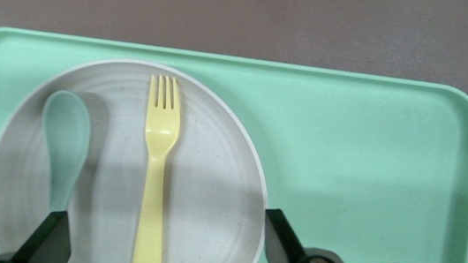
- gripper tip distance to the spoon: 12.4 cm.
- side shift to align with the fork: Left: 1.2 cm.
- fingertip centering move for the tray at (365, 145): Right: 13.5 cm, then up: 1.4 cm.
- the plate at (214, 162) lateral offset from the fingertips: Right: 2.9 cm.
